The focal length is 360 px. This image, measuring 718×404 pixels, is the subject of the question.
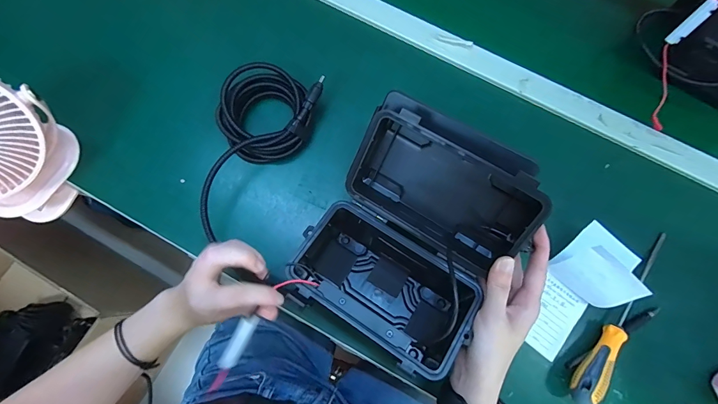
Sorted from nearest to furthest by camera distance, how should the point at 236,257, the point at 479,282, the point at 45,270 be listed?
the point at 236,257
the point at 479,282
the point at 45,270

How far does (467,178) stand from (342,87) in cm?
28.1

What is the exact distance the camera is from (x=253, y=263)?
1.017ft

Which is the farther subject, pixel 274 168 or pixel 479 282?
pixel 274 168

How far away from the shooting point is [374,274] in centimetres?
42.5

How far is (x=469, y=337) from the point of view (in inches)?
13.12

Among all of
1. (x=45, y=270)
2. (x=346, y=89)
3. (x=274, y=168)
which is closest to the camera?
(x=274, y=168)

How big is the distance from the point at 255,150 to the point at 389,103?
0.572 feet

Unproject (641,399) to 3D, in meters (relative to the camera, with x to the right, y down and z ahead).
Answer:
(0.317, 0.221, 0.409)

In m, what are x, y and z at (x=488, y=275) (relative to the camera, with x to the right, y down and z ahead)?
(0.121, 0.069, 0.336)

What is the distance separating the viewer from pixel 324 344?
59.7 cm

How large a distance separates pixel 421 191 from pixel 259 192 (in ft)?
0.684

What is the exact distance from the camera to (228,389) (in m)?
0.454

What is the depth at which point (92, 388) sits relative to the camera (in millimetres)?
329

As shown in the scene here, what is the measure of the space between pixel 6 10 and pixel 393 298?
0.717 m

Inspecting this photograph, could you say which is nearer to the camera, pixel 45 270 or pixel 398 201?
pixel 398 201

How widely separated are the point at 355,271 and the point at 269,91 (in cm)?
26.2

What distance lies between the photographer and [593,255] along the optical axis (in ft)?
1.244

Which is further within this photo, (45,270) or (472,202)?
(45,270)

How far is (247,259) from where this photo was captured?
306mm

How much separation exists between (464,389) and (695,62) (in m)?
0.501

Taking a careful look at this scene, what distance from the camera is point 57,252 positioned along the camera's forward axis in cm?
81.1

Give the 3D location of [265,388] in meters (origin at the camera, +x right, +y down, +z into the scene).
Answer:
(-0.119, 0.236, 0.453)
